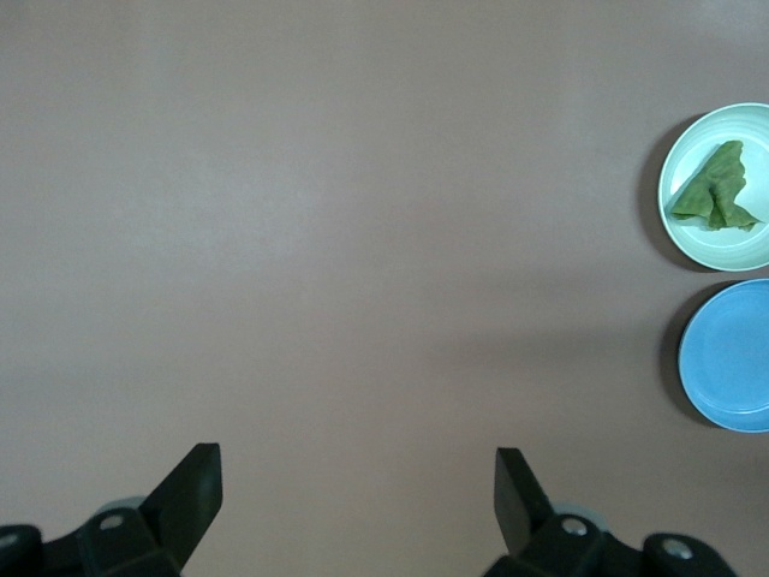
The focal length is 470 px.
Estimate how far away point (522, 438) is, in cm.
61.0
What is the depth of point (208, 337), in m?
0.597
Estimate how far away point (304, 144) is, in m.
0.576
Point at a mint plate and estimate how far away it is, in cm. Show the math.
Position in the image: (732, 247)
Edges: (713, 111), (713, 268)
Apparent size = 268 - 111 = 157 px
Actual size ~ 19.0 cm
Distance from the camera = focal length * actual size / apparent size = 470 * 19.0 / 157 = 56.9 cm
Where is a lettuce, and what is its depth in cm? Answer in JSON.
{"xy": [715, 189], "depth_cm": 56.3}
